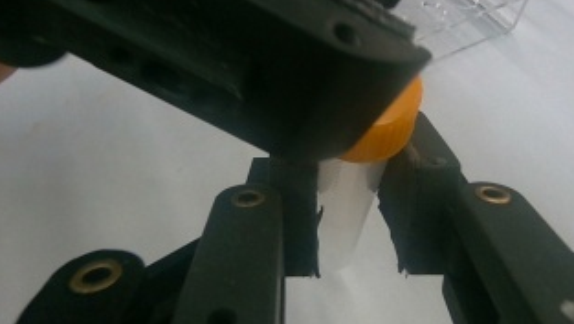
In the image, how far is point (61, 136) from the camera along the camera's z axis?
234mm

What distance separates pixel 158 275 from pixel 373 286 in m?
0.13

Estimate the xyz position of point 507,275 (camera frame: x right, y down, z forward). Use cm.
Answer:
(3.0, 1.5, 5.3)

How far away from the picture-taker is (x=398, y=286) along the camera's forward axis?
0.17 meters

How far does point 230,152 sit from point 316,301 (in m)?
0.09

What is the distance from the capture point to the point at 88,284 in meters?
0.06

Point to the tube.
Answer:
(349, 204)

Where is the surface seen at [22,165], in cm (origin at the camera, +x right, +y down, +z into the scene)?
(-14.2, 0.2, 22.6)

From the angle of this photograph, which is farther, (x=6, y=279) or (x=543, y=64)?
(x=543, y=64)

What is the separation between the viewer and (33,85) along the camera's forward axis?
0.26 m

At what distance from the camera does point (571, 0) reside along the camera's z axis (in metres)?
0.26

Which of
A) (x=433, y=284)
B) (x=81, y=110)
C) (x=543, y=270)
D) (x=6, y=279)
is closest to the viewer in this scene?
(x=543, y=270)

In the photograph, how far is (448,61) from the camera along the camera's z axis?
24.0 centimetres

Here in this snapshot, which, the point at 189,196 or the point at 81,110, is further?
the point at 81,110

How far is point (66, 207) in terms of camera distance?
20.9 centimetres

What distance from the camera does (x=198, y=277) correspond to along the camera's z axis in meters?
0.06

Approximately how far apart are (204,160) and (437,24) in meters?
0.17

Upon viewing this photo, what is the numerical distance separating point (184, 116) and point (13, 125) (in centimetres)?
9.9
